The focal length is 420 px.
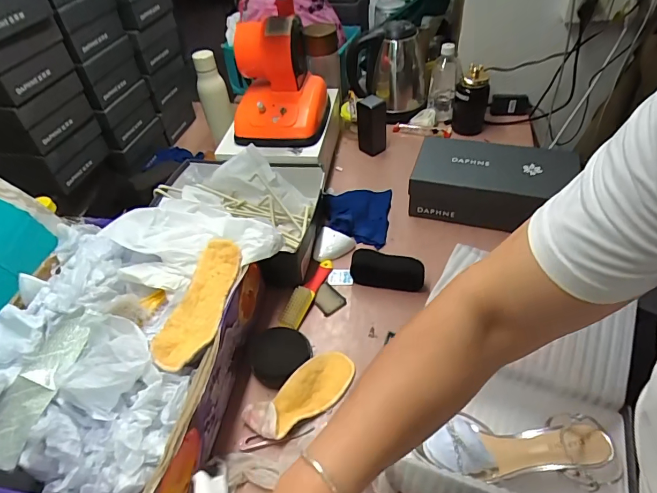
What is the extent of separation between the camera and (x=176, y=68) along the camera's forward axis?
108.7 cm

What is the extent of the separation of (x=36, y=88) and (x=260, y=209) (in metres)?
0.436

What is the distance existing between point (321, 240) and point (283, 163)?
7.73 inches

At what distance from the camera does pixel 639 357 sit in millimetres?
477

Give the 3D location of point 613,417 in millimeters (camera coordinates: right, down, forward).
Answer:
(341, 205, 506)

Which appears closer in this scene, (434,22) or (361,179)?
(361,179)

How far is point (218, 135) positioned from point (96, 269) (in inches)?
24.31

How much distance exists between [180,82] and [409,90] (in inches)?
24.83

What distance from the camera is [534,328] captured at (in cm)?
32.6

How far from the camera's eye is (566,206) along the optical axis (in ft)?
0.926

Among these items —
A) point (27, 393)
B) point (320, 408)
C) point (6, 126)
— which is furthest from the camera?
point (6, 126)

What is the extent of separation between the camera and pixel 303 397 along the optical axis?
0.608 meters

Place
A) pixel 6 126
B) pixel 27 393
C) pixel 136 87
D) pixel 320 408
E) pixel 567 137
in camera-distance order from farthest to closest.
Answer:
pixel 567 137 → pixel 136 87 → pixel 6 126 → pixel 320 408 → pixel 27 393

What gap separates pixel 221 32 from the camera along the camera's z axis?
1128 mm

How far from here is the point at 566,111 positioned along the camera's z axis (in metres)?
1.013

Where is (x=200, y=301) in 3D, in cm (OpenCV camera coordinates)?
(-17.5, 7.6, 57.9)

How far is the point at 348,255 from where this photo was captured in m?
0.797

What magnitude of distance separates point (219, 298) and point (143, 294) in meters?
0.127

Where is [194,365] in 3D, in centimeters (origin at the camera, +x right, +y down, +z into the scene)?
(-17.5, 15.6, 55.2)

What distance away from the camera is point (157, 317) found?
57.8 centimetres

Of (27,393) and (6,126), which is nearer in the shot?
(27,393)

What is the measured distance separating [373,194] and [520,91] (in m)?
0.514

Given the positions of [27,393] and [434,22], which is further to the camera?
[434,22]
